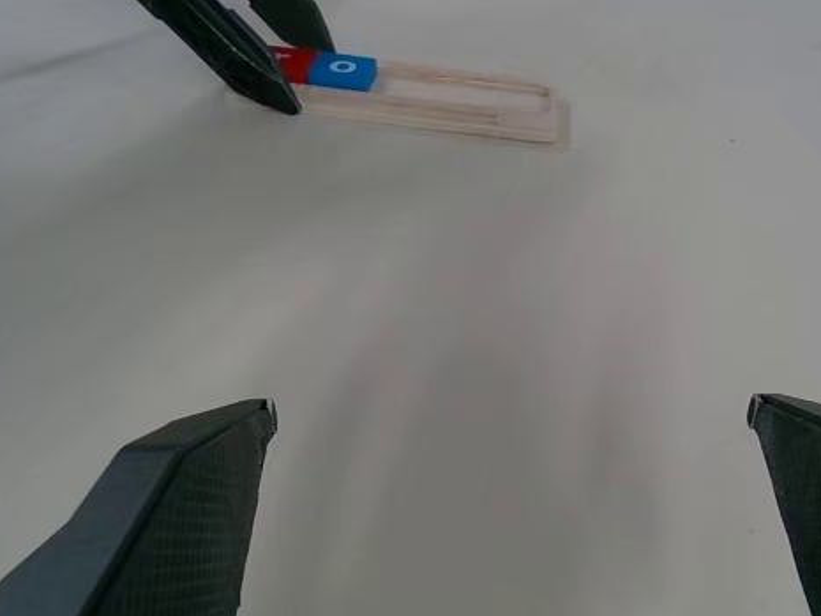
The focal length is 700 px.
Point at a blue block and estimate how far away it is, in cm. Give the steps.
Pixel: (334, 69)
Edge pixels: (311, 68), (376, 75)
Span in pixels = sqrt((376 - 311)**2 + (75 - 68)**2) = 65 px
Actual span ~ 3.4 cm
Depth = focal length * actual span / span in pixels = 700 * 3.4 / 65 = 36.6 cm
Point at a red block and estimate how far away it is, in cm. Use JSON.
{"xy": [293, 60], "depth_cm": 35.8}
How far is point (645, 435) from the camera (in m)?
0.216
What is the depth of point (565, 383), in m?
0.230
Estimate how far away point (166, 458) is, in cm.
7.2
